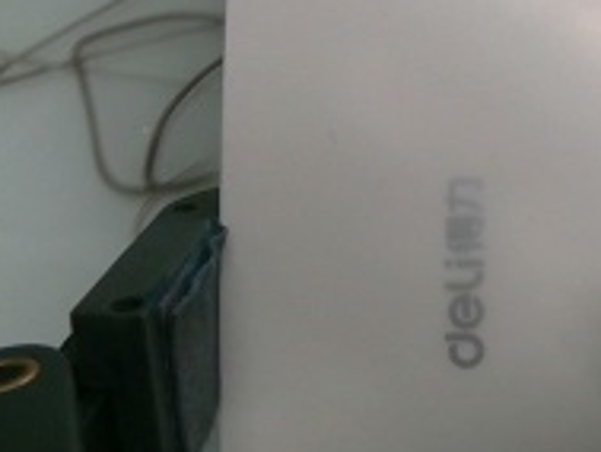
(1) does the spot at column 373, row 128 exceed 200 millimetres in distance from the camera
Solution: no
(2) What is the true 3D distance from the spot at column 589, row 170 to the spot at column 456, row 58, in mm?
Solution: Roughly 22 millimetres in a straight line.
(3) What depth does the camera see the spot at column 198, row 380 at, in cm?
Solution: 8.2 centimetres or so.
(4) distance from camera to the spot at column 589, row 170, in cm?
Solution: 8.4 centimetres.
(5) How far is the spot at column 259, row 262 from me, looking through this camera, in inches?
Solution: Estimated at 3.5 inches.
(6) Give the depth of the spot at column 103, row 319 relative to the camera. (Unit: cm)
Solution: It's roughly 7.2 centimetres from the lens.
